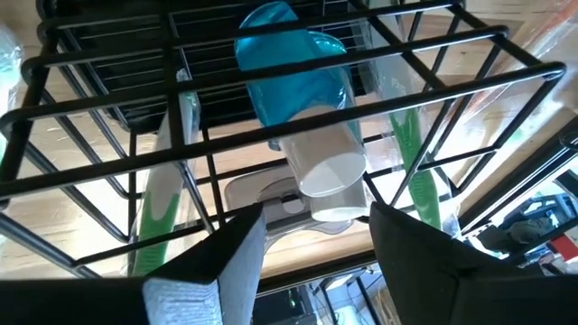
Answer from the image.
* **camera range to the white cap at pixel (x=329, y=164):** 84 millimetres
